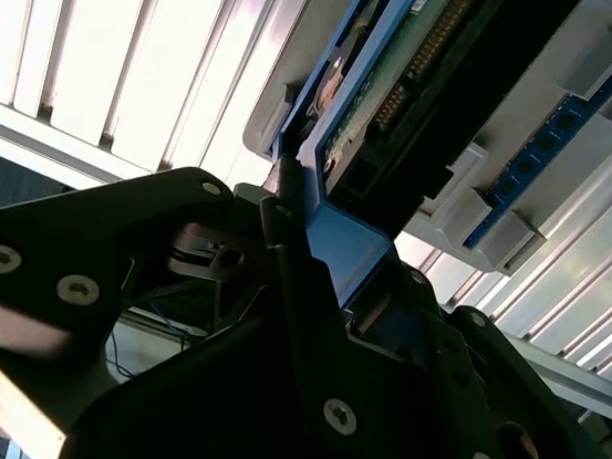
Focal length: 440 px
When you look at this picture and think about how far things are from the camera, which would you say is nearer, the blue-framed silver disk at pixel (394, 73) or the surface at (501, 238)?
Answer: The blue-framed silver disk at pixel (394, 73).
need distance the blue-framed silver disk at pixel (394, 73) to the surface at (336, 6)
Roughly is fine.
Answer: 15 cm.
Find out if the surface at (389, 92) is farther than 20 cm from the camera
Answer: No.
